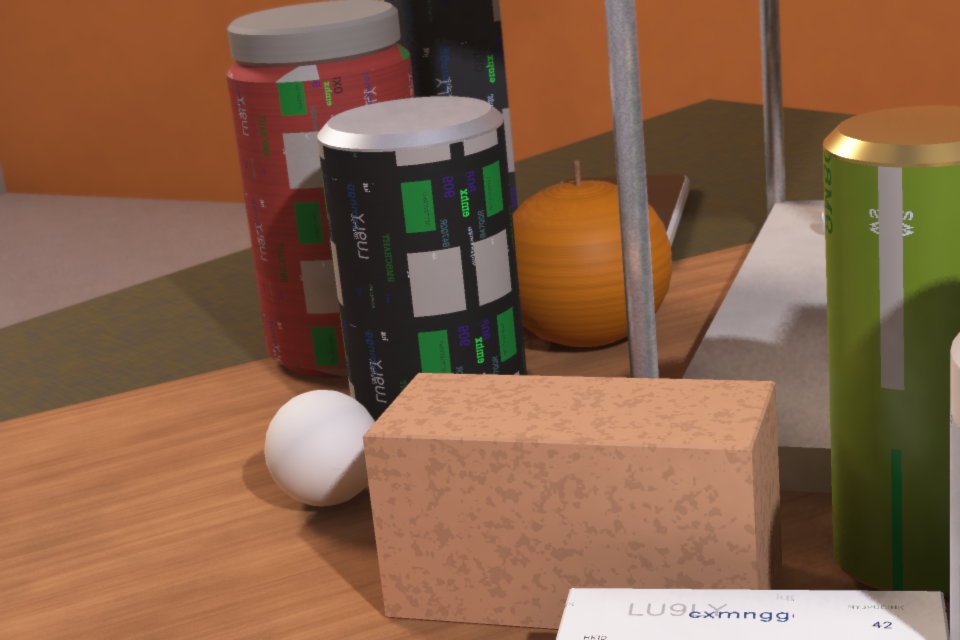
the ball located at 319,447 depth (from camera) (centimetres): 54.5
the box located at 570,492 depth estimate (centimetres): 45.6
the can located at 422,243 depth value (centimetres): 56.0
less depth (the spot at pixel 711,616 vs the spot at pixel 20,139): spot at pixel 711,616
